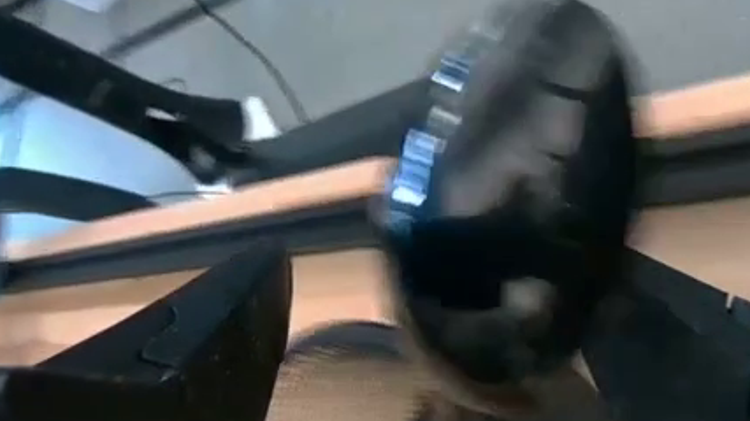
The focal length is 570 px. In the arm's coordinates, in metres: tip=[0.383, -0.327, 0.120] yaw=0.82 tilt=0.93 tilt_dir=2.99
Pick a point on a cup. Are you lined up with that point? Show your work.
Cup: at (515, 242)
Going straight down, the gripper lands at: (435, 245)
Gap right in the image ≈ 0.019 m
Gap up in the image ≈ -0.003 m
Image right, in the arm's axes = (cos(yaw), sin(yaw)) = (cos(0.82), sin(0.82)) = (0.682, 0.731)
Image up, in the arm's axes = (-sin(yaw), cos(yaw)) = (-0.731, 0.682)
Move = gap right * image right + gap up * image up = 0.019 * (0.682, 0.731) + (-0.003) * (-0.731, 0.682) = (0.015, 0.012) m
New position = tip + move = (0.383, -0.327) + (0.015, 0.012) = (0.398, -0.315) m
Distance to move = sqrt(0.015^2 + 0.012^2) = 0.019 m
Lined up (within 0.02 m)? 0.019 < 0.02, so yes
